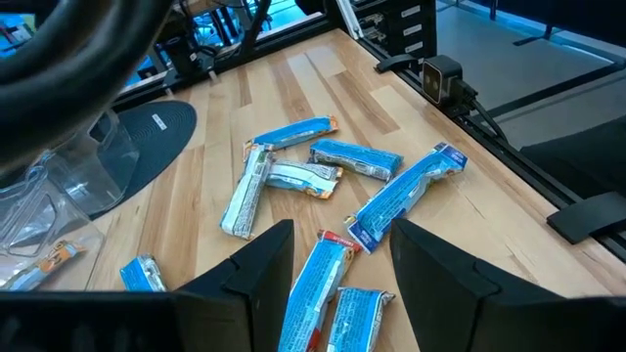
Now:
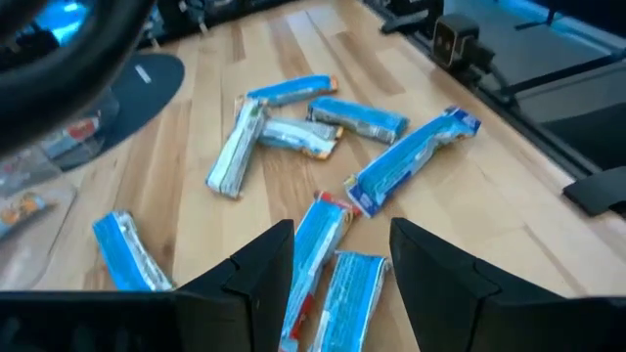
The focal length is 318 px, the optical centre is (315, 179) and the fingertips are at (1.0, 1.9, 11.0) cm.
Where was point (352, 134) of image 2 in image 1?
[351, 173]
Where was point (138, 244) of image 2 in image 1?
[161, 288]
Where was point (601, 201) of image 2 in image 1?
[581, 229]
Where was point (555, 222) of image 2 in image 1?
[540, 250]
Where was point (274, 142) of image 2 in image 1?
[280, 184]
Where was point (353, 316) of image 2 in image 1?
[355, 348]
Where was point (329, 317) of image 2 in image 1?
[334, 350]
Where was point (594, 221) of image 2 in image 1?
[575, 248]
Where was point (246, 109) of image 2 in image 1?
[254, 153]
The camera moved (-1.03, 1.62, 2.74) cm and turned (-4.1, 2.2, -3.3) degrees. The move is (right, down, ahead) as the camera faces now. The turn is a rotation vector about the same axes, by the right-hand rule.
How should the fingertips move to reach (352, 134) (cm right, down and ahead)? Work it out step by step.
In image 1: (351, 173)
Lens distortion: small
Corrected for the turn = (351, 173) rotated by (4.1, -2.2, 3.3) degrees = (340, 152)
Disparity in y = 152 − 134 = 18 px
Pixels from centre = 152 − 179 = -27 px
Depth = (focal length × move down − pixels from centre × move ahead) / disparity = (318 × 1.62 − (-27) × 2.74) / 18 = (515.16 − (-73.98)) / 18 = 589.14 / 18 = 32.7 cm
Right of the camera = (x − centre x) × depth / focal length = (352 − 315) × 32.7 / 318 = 3.8 cm
Down from the camera = (y − centre y) × depth / focal length = (134 − 179) × 32.7 / 318 = -4.6 cm
From the fingertips = (right, down, depth) − fingertips = (3.8, -4.6, 32.7) − (1.0, 1.9, 11.0) = (2.8, -6.5, 21.7) cm
Between the fingers? no
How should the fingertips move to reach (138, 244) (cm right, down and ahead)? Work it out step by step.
In image 1: (161, 288)
Lens distortion: small
Corrected for the turn = (161, 288) rotated by (4.1, -2.2, 3.3) degrees = (144, 256)
Disparity in y = 256 − 244 = 12 px
Pixels from centre = 256 − 179 = 77 px
Depth = (focal length × move down − pixels from centre × move ahead) / disparity = (318 × 1.62 − 77 × 2.74) / 12 = (515.16 − 210.98) / 12 = 304.18 / 12 = 25.3 cm
Right of the camera ≈ -14.2 cm
Down from the camera ≈ 5.3 cm
From the fingertips = (right, down, depth) − fingertips = (-14.2, 5.3, 25.3) − (1.0, 1.9, 11.0) = (-15.2, 3.4, 14.3) cm
Between the fingers? no
